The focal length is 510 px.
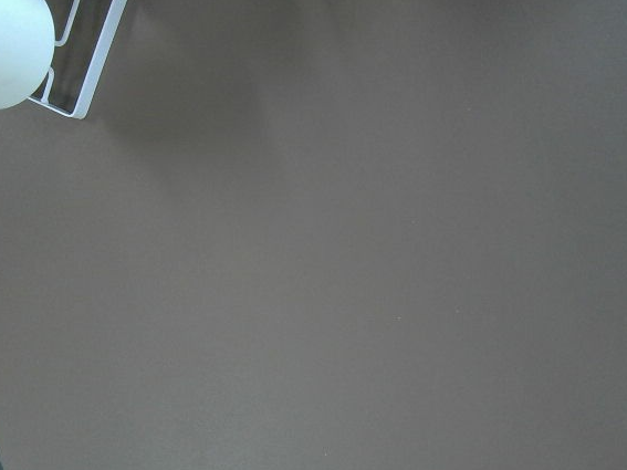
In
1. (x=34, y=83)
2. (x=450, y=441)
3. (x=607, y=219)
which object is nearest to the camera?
(x=34, y=83)

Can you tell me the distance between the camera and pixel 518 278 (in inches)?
13.29

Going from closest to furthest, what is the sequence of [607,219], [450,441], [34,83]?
[34,83], [607,219], [450,441]

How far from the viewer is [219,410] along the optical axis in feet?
1.222

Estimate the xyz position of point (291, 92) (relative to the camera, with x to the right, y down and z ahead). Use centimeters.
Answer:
(-1.5, -9.5, 34.3)

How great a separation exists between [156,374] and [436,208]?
0.233 meters

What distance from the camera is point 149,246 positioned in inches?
14.42

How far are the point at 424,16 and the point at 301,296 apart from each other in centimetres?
19.9

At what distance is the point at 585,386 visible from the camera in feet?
1.113

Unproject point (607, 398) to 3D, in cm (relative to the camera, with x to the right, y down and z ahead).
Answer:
(19.3, 10.8, 33.8)

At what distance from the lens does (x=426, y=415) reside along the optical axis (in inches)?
13.94

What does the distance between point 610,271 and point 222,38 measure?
0.966ft

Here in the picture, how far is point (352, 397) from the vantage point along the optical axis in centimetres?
35.9

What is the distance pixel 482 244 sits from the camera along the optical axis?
0.338 m

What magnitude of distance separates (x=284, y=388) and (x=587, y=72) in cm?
28.6

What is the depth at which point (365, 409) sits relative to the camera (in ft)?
1.178

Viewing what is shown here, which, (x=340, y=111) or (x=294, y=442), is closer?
(x=340, y=111)

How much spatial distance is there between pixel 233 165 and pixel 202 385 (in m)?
0.161

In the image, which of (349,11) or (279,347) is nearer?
(349,11)

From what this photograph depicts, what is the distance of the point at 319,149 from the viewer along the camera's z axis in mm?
345

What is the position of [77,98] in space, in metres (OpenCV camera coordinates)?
(-0.163, -0.094, 0.356)

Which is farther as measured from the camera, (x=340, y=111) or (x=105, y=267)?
(x=105, y=267)

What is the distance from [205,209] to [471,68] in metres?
0.198
